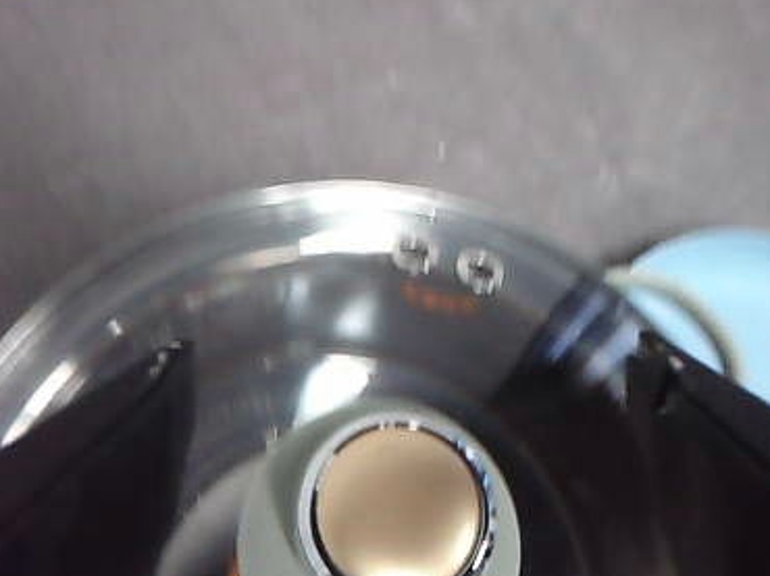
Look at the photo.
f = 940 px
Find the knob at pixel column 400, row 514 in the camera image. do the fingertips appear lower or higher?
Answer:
higher
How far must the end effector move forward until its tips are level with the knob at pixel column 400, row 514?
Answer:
about 5.6cm
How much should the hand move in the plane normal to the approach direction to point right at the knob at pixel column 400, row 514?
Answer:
left by 0.3cm, then down by 7.3cm
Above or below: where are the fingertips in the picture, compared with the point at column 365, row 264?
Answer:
below
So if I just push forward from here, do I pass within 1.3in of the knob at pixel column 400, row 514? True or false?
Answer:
false
